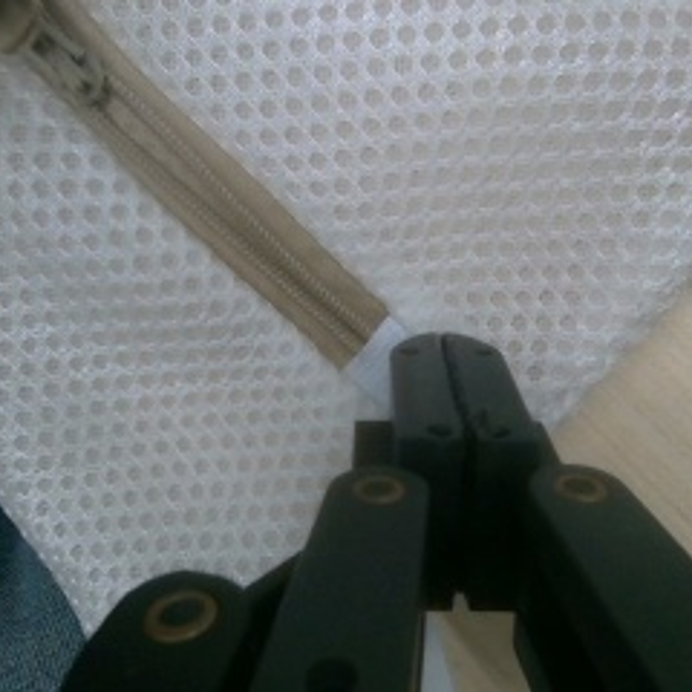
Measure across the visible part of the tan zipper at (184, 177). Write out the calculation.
Real size ≈ 1.4 cm
Edges: (161, 203), (214, 145)
Size in the image = √((214 − 161)² + (203 − 145)²) = 79 px
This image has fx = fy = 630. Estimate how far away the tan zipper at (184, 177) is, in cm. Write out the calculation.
Depth = focal length × real size / size in the image = 630 × 1.4 / 79 = 11.2 cm
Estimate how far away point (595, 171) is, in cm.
10.8
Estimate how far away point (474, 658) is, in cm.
9.8
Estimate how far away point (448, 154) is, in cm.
11.1
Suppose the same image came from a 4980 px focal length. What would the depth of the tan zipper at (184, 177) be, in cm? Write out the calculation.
Depth = focal length × real size / size in the image = 4980 × 1.4 / 79 = 88.3 cm
